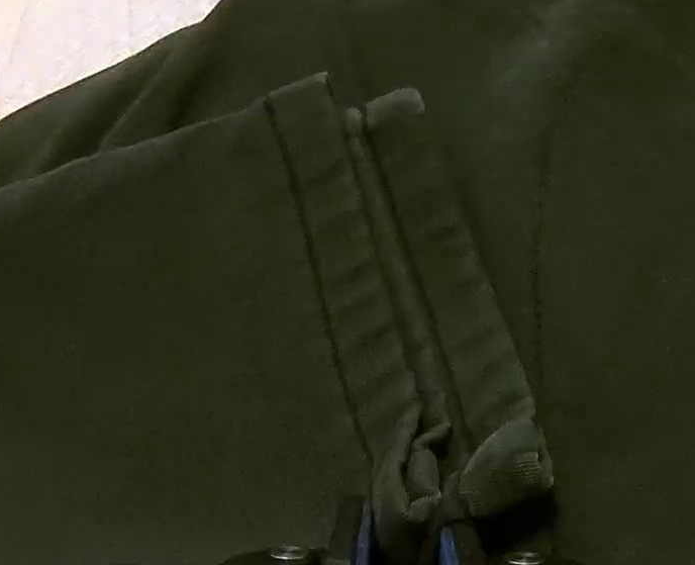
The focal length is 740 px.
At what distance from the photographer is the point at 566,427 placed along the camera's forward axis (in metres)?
0.121

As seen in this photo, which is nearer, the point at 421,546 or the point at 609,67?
the point at 421,546

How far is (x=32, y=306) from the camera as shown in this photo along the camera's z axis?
15.0 centimetres

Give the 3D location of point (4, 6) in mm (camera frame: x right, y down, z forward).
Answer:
(-196, -158, 382)

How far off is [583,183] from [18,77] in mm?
278

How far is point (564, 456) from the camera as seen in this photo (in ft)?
0.390

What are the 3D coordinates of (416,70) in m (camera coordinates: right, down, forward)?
(0.015, -0.047, 0.163)

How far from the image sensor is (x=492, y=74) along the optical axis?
15.8cm

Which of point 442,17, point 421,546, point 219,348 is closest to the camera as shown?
point 421,546

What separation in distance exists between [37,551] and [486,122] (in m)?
0.121

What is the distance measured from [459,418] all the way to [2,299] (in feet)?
0.325

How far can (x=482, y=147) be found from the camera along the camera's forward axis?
0.148m

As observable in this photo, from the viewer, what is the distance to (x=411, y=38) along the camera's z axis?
168mm

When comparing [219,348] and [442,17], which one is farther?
[442,17]

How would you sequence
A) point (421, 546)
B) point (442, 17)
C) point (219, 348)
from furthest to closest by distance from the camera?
point (442, 17), point (219, 348), point (421, 546)

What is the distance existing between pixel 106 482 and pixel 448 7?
0.128 metres

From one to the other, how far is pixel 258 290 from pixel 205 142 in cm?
3.7

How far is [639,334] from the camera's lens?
127 millimetres

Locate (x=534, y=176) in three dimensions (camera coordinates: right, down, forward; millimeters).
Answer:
(36, -21, 144)

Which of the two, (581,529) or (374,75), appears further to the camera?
(374,75)

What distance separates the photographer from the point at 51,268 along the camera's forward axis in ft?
0.500

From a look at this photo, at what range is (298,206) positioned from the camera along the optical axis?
144 mm
